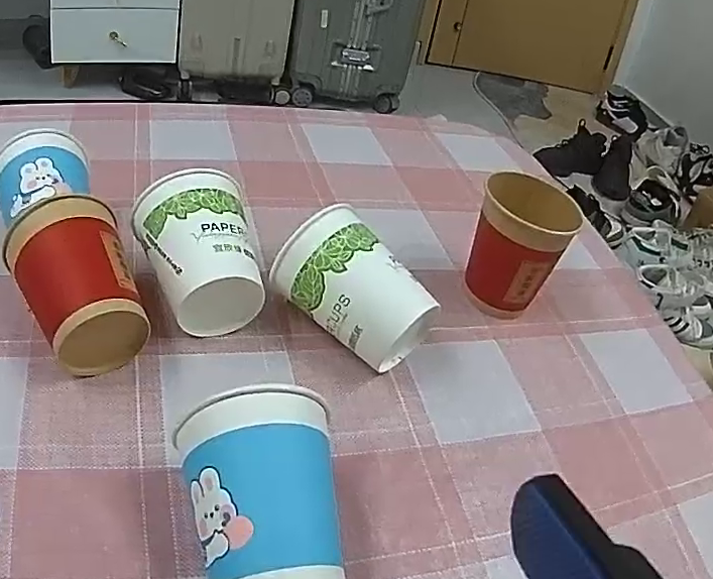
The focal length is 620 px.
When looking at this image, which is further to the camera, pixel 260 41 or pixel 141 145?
pixel 260 41

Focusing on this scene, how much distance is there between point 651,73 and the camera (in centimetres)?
270.3

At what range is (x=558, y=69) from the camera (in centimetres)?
275.3

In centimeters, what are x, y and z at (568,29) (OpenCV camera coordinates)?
(103.6, -120.5, 263.5)

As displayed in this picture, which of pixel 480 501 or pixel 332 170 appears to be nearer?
pixel 480 501

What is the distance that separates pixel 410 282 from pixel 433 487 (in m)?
0.117

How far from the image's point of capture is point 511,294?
0.431 m

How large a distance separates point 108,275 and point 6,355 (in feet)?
0.284

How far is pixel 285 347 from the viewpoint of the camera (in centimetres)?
38.1

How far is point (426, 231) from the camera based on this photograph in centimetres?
51.7

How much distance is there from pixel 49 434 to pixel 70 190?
16.0 centimetres

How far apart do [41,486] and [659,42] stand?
3167 mm

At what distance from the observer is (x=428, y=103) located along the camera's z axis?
2.158 metres

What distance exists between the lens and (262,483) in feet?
0.779

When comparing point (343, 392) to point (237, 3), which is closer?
point (343, 392)

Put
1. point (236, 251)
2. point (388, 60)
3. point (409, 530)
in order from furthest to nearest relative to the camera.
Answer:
point (388, 60) > point (236, 251) > point (409, 530)

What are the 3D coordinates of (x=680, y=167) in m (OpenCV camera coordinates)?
(1.274, -0.463, 2.150)

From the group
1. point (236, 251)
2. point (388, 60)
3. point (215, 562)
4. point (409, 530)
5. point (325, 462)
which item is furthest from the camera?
point (388, 60)

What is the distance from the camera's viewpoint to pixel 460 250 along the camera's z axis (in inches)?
19.88

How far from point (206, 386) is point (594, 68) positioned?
3019mm

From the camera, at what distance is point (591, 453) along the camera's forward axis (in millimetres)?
365

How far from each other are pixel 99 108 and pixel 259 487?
1.603 feet

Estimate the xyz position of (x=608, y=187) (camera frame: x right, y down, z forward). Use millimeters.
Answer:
(798, -315, 1817)
